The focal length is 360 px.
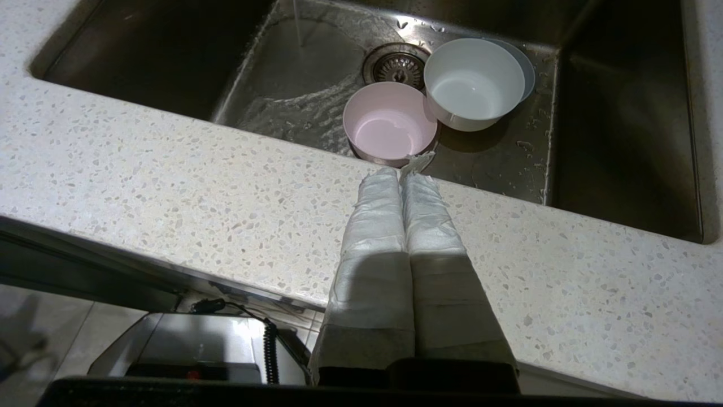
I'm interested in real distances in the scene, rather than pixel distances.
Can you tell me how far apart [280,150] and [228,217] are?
58 mm

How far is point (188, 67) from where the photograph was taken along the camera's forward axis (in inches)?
17.72

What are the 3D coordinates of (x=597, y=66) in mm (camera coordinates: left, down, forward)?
(-298, -177, 458)

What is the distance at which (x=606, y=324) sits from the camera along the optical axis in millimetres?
206

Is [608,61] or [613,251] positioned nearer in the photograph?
[613,251]

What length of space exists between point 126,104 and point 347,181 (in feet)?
0.565

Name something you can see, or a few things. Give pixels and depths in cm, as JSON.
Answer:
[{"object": "tabletop", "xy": [169, 181], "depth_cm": 24.1}]

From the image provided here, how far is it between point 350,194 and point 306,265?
5.4cm

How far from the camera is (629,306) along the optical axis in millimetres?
210

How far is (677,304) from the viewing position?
211 mm

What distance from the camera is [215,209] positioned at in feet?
0.771

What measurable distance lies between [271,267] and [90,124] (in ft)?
0.558

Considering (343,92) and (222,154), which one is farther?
(343,92)

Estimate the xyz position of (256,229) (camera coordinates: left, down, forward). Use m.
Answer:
(0.068, 0.016, 0.231)

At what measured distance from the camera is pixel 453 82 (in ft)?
1.743

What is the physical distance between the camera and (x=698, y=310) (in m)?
0.209

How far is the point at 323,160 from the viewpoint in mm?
250

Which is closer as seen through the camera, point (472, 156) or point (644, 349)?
point (644, 349)
